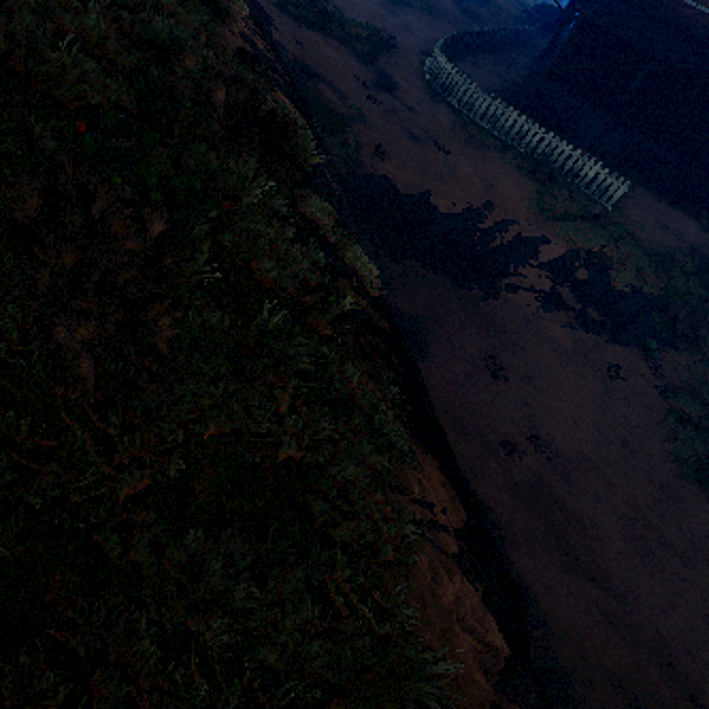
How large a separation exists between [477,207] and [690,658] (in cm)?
1135

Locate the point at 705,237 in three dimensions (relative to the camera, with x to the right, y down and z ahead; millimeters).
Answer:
(11050, -3896, 24626)

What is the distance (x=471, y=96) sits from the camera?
25723 mm

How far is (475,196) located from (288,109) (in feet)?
39.5

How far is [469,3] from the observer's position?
39.5 metres

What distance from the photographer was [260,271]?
205 inches

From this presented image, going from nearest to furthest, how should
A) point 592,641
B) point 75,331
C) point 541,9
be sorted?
point 75,331
point 592,641
point 541,9

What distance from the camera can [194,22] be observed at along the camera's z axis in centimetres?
747

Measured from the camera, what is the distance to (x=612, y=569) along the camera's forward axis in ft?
45.0

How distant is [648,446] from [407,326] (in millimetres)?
6309

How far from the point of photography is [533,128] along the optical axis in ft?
75.2

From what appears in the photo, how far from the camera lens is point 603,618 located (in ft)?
41.5

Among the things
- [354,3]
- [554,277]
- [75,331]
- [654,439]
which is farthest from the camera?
[354,3]

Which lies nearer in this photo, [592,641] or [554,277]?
[592,641]

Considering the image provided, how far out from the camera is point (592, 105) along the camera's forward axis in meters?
26.8

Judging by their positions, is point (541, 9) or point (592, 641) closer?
point (592, 641)

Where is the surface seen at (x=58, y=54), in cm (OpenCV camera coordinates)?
(-217, -222, 461)

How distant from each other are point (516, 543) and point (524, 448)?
107 inches

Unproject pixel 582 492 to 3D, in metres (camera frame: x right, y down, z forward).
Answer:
(4.38, 2.74, 14.95)

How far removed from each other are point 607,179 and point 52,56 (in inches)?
820

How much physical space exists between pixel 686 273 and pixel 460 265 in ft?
27.4

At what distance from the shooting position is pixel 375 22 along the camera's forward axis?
27.6m
